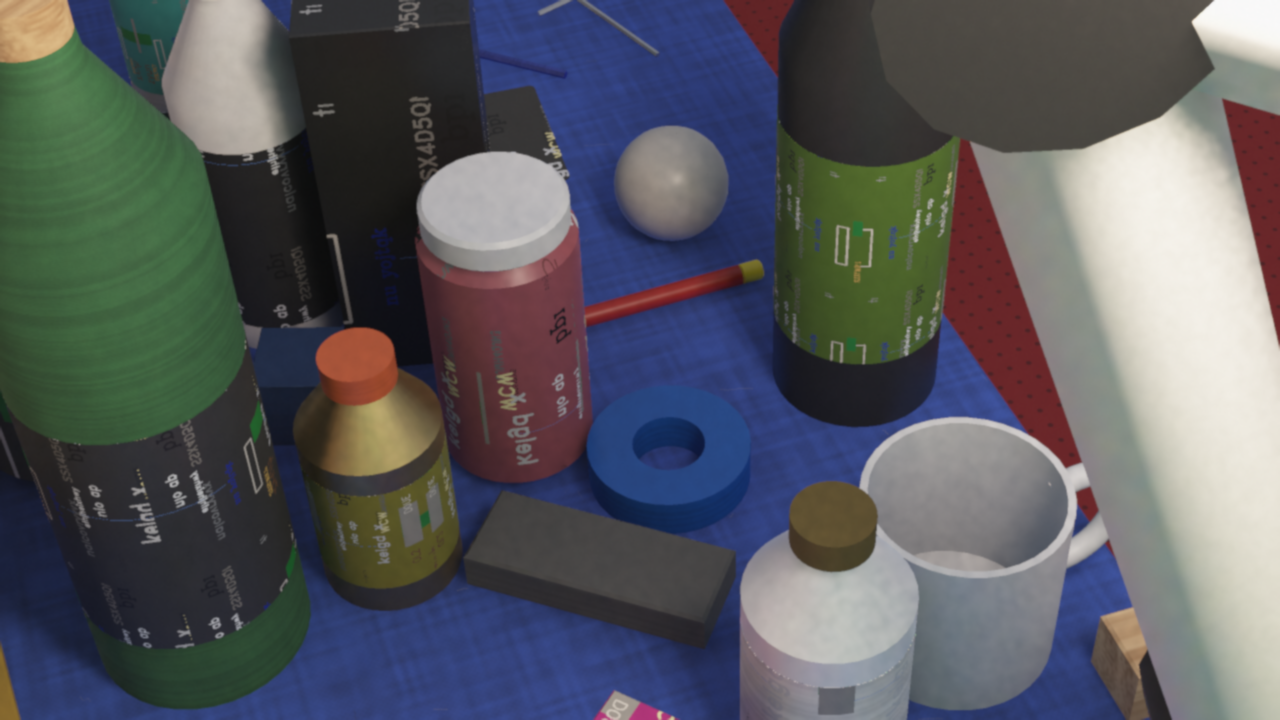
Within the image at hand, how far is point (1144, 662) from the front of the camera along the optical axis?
61.4 cm

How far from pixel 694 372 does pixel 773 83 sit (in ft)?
0.753

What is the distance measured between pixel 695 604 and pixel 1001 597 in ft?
0.424

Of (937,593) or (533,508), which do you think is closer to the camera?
(937,593)

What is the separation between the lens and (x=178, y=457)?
68.6 cm

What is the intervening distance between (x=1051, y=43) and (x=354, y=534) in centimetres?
47.9

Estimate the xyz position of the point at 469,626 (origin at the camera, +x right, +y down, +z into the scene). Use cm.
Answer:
(-7.1, 11.0, 80.6)

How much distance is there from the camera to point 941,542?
0.817 m

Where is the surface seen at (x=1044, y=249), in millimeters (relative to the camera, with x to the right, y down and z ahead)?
(87, -24, 419)

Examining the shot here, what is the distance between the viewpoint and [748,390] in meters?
0.899

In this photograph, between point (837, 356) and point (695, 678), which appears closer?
point (695, 678)

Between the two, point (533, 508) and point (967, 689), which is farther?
point (533, 508)

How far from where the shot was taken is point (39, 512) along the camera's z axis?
0.860 m

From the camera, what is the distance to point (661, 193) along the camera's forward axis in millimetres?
937

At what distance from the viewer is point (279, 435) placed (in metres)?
0.879

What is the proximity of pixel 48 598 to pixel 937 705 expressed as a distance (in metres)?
0.374

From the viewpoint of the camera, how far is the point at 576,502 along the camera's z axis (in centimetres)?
85.3
